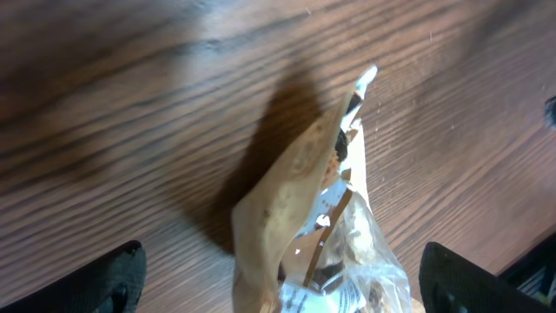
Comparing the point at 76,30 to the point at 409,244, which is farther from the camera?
the point at 409,244

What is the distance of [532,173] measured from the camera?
0.852 ft

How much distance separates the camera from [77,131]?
10.7cm

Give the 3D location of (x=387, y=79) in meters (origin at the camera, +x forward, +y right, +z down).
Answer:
(0.153, 0.059, -0.043)

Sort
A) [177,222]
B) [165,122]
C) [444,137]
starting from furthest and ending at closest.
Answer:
[444,137] → [177,222] → [165,122]

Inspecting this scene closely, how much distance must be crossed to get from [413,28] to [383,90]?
1.36 inches

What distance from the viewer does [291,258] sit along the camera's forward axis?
10.5cm

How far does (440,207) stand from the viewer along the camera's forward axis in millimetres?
223

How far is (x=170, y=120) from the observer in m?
0.12

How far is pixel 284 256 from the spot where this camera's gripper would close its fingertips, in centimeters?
1.0

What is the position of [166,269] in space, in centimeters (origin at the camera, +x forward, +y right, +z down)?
(14.9, -6.0, 5.9)

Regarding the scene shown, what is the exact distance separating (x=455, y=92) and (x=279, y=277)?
15.9 centimetres

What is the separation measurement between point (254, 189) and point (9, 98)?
0.10 metres

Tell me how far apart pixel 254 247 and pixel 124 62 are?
3.41 inches

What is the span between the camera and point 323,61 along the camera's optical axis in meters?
0.14

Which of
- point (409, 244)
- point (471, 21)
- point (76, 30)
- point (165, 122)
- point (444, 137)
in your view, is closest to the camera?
point (76, 30)

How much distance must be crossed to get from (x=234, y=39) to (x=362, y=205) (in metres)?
0.09

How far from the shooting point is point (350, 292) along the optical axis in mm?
110

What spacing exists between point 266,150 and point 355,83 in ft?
0.19

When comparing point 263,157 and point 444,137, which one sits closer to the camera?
point 263,157

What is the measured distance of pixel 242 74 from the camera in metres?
0.12

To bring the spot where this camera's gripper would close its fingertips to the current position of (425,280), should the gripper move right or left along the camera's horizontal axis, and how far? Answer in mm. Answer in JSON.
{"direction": "right", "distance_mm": 44}

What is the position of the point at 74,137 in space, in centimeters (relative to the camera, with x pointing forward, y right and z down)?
(10.8, -7.9, -0.8)

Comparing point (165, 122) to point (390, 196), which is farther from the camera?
point (390, 196)

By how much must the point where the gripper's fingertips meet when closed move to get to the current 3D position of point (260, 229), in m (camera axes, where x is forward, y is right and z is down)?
(0.017, -0.007, -0.005)

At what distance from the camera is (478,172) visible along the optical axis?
22.5 cm

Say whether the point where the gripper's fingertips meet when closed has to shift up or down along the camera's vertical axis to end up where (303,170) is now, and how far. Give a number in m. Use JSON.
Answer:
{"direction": "up", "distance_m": 0.029}
